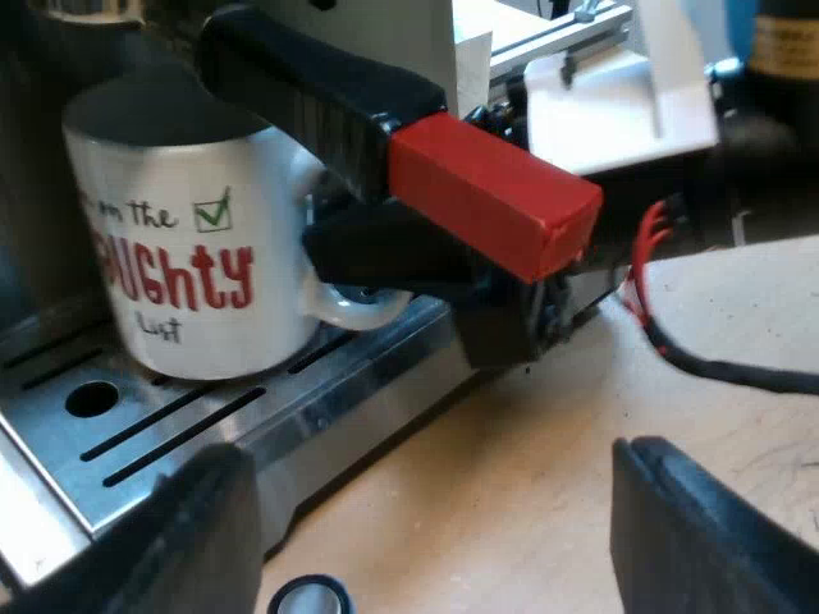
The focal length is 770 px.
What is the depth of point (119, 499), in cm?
26.4
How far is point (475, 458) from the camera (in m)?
0.352
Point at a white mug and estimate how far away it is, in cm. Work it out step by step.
Pixel: (195, 188)
Edges: (99, 257), (320, 176)
Apparent span = sqrt((320 - 99)**2 + (257 - 176)**2) = 235 px
Real span ~ 8.1 cm
Distance = focal length * real span / apparent span = 770 * 8.1 / 235 = 26.5 cm
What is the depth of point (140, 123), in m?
0.261
